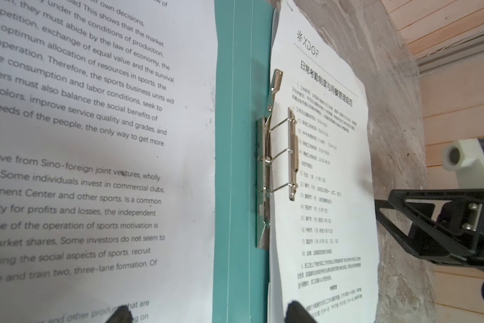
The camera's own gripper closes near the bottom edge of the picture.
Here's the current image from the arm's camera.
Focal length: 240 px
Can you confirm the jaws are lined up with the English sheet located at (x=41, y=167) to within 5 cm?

No

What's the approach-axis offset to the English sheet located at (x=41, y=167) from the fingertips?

34 mm

